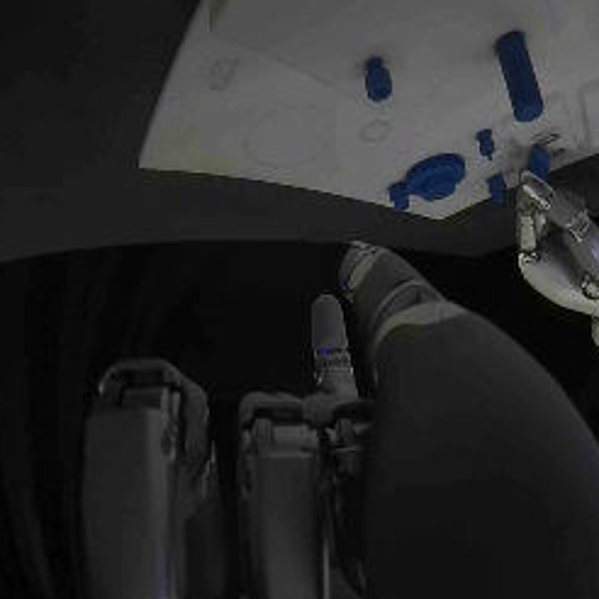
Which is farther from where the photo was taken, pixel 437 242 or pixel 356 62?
pixel 437 242

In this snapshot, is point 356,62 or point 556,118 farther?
point 556,118

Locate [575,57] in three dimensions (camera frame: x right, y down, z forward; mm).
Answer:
(166, -142, 144)

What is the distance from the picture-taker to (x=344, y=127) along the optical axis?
0.224 m

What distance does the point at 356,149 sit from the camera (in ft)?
0.833

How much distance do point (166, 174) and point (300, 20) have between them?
0.150 metres

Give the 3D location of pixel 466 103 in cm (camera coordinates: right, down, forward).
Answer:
(9.9, -10.6, 18.0)

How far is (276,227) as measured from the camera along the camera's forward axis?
0.377 metres

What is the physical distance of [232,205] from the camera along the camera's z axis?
0.999 ft

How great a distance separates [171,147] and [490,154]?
247 mm

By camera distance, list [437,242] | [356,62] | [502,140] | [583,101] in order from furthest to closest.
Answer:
[437,242] → [502,140] → [583,101] → [356,62]

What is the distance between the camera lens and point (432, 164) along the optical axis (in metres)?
0.274

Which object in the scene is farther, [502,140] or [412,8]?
[502,140]

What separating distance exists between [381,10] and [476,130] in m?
0.162

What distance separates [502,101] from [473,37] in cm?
9.5

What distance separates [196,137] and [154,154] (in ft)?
0.097

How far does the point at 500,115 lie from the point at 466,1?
136mm

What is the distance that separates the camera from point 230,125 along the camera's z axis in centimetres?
20.2

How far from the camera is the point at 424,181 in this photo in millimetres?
291

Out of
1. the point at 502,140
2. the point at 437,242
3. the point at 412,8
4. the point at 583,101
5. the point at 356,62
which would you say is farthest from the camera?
the point at 437,242

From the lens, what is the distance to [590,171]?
31.2 centimetres

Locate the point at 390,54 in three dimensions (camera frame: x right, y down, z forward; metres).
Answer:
(0.038, -0.100, 0.146)

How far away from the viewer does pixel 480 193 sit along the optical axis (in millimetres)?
366
